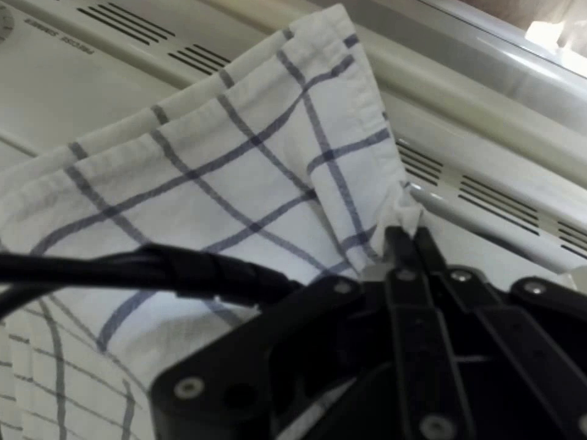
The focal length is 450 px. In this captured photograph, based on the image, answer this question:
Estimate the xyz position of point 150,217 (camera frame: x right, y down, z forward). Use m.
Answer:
(-0.055, -0.001, 0.180)

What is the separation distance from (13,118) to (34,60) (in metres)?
0.046

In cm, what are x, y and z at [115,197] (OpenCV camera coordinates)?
(-6.8, -0.9, 17.8)

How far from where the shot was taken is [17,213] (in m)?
0.166

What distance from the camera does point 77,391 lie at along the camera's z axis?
0.788 feet

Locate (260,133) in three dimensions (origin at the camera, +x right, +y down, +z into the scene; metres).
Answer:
(-0.014, -0.037, 0.193)

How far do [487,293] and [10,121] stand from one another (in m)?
0.204

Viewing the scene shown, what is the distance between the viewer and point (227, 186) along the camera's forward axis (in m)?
0.189

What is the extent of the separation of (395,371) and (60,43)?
0.250 m

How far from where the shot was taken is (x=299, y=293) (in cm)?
12.0

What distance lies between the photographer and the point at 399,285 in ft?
0.374

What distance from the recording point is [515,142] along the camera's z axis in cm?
23.3

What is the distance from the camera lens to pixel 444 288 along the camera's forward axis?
0.383 ft

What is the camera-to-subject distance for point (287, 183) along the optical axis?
0.190 metres

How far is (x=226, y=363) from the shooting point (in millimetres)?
96

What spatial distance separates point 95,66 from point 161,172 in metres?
0.096

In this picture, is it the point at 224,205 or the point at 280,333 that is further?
the point at 224,205

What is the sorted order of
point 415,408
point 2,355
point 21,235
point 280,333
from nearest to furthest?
point 415,408 → point 280,333 → point 21,235 → point 2,355

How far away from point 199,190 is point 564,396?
147mm

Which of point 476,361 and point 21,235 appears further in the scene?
point 21,235

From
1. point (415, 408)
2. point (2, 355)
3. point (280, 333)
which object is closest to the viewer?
point (415, 408)

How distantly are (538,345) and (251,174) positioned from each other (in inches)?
5.13
